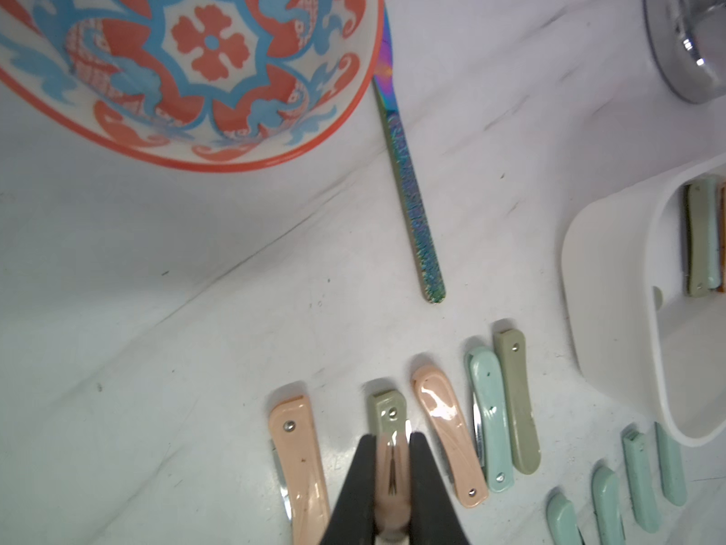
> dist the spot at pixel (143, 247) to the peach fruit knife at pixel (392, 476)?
roughly 13.6 cm
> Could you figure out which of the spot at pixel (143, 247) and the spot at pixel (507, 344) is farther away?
the spot at pixel (507, 344)
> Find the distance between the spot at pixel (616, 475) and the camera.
roughly 24.6 cm
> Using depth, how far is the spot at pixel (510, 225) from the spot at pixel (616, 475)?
roughly 22.6 cm
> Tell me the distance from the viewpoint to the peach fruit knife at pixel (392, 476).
roughly 7.6 cm
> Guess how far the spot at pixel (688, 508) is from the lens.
roughly 30.6 cm
